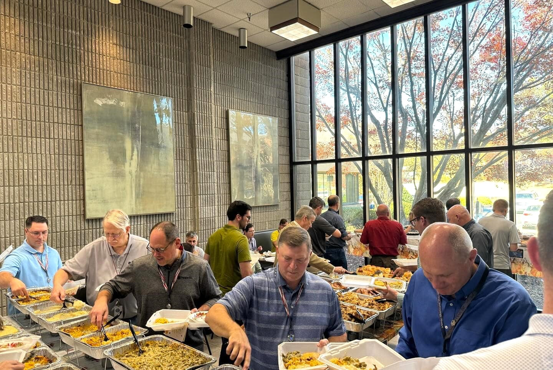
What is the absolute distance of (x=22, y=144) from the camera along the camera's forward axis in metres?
4.75

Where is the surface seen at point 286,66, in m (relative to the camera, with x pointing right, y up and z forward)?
(0.25, 2.97, 8.88)

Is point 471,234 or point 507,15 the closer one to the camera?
point 471,234

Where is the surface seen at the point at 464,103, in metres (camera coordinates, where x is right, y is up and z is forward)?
(3.43, 1.48, 6.46)

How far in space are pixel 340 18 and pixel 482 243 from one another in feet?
17.5

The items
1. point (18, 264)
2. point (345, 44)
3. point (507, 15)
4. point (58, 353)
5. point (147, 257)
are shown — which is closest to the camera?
point (58, 353)

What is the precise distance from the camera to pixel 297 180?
29.0 feet

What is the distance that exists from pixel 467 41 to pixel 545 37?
1.16 meters

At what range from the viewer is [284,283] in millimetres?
2045

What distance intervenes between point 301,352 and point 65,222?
4557mm

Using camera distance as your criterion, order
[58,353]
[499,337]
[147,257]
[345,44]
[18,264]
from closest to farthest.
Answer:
[499,337] → [58,353] → [147,257] → [18,264] → [345,44]

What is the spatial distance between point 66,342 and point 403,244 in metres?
4.50

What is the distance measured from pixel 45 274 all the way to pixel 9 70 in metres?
2.82

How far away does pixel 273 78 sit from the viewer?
8555mm

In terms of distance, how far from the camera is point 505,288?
161cm

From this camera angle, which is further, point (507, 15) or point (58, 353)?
point (507, 15)

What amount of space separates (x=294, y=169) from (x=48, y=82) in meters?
5.44

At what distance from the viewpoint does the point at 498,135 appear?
6.16 metres

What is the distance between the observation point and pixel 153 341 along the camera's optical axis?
79.8 inches

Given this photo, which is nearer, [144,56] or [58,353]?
[58,353]

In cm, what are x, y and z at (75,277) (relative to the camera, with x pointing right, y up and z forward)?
(-171, -79, 301)

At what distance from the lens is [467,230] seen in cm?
368

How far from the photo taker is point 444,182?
6.72 meters
